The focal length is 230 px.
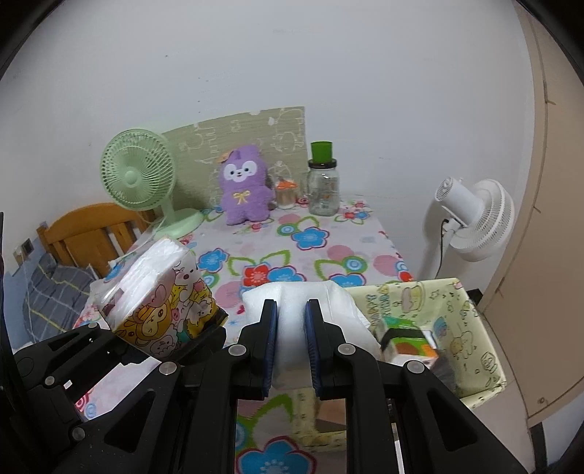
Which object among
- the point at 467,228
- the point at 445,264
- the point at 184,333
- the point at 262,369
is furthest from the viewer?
the point at 445,264

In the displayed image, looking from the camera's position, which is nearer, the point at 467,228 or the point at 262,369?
the point at 262,369

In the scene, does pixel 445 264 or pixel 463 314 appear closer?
pixel 463 314

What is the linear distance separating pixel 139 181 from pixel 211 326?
0.472 meters

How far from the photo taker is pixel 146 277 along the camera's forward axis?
8.0 centimetres

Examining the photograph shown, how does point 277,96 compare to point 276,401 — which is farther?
point 277,96

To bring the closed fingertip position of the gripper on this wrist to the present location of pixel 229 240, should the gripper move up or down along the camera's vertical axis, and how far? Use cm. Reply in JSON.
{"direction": "up", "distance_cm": 5.8}

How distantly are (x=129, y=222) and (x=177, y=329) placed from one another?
859mm

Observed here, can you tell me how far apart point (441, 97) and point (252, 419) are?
921 millimetres

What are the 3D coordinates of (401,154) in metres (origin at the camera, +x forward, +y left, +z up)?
(0.610, -0.354, 0.304)

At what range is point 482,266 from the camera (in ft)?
2.912

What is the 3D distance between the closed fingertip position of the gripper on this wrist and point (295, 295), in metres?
0.012

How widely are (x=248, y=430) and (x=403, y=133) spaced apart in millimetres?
792

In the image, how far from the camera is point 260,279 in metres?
0.404

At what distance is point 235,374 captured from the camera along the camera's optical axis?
0.070m

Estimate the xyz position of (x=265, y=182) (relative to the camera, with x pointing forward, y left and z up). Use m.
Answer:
(0.584, 0.068, 0.182)

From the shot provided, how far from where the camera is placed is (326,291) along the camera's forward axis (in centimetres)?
14.7

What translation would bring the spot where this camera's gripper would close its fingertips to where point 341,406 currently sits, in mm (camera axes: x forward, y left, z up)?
(51, -50, -120)

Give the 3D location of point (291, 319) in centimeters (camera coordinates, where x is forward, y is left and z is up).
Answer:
(12.2, -0.1, -3.9)

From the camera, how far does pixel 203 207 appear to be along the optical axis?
71.2cm

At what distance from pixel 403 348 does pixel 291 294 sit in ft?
0.456

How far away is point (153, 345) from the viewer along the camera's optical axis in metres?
0.085

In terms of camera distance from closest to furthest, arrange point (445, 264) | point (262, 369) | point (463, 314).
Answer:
point (262, 369) → point (463, 314) → point (445, 264)

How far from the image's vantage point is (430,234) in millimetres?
778

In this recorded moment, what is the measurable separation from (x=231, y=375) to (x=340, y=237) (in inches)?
17.67

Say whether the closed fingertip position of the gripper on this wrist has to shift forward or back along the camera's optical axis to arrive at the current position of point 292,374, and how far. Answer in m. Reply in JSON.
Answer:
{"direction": "back", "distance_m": 0.024}

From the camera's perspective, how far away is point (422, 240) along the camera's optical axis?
79.3cm
